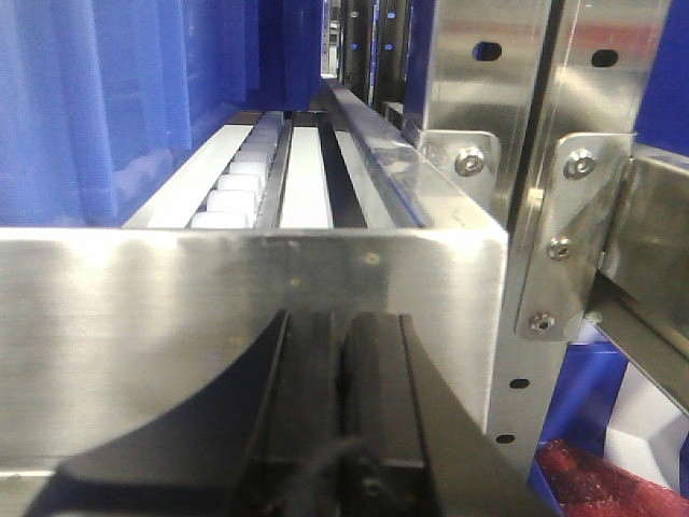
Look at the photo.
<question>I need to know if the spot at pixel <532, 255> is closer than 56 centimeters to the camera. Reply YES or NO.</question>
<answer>YES.</answer>
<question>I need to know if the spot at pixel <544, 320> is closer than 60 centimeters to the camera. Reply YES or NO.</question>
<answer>YES.</answer>
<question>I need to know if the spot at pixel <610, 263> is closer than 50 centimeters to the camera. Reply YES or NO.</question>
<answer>YES.</answer>
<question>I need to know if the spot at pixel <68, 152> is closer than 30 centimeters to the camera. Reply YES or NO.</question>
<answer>YES.</answer>
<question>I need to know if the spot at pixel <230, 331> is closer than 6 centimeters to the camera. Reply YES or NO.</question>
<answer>NO.</answer>
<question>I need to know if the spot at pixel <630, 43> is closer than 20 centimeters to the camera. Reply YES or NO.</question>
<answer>NO.</answer>
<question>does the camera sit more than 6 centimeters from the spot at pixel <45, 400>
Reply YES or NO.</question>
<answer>YES.</answer>
